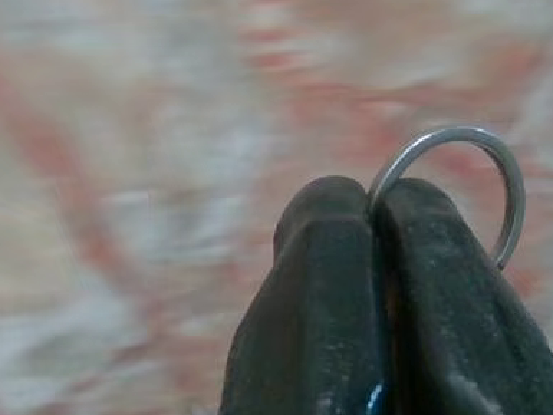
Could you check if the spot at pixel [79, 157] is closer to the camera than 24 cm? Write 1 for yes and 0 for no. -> 0
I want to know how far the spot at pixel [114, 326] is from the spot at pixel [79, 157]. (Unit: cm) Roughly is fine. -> 16 cm
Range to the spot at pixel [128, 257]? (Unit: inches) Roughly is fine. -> 17 in
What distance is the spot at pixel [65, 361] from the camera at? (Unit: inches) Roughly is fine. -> 19 in
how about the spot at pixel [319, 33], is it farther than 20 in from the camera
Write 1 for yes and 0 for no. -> 0
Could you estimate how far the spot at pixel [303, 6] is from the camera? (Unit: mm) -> 345 mm
